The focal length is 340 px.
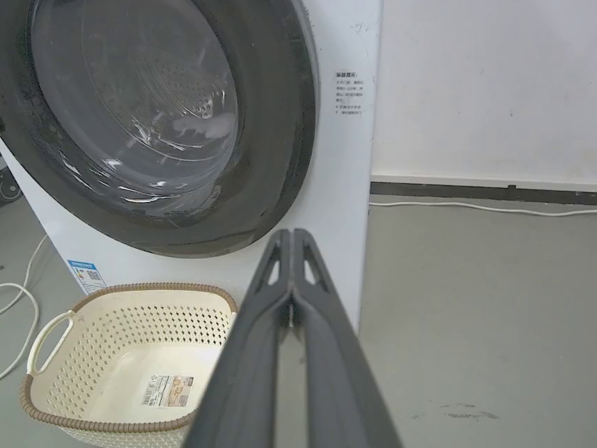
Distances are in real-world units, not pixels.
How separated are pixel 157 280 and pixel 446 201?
31.88 inches

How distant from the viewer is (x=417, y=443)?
1.719 ft

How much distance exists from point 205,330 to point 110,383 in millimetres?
197

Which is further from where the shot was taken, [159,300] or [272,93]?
[159,300]

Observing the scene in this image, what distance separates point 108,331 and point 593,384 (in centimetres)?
85.8

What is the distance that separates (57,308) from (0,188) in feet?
2.359

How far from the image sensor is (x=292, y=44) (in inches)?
12.14

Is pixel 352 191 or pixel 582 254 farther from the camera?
pixel 582 254

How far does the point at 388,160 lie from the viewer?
989 millimetres

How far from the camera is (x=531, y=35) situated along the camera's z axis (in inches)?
29.59

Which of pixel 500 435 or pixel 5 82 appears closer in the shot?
pixel 5 82

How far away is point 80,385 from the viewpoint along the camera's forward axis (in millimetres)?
560

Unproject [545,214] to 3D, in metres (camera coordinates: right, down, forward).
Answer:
(0.657, -0.026, 0.927)

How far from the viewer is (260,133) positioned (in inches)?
14.99

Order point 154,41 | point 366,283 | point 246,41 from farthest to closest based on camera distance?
1. point 366,283
2. point 154,41
3. point 246,41

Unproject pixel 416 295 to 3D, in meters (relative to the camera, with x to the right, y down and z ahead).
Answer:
(0.254, 0.154, 0.749)

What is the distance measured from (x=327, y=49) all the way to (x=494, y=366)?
597 millimetres

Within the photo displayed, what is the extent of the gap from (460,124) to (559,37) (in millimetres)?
263

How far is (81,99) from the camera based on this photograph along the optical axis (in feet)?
1.601

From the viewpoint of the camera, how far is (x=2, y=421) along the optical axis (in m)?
0.566

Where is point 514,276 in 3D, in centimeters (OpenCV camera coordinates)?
(47.8, 11.6, 77.3)

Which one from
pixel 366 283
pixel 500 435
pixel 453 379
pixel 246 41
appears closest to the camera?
pixel 246 41

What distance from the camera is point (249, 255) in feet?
1.847
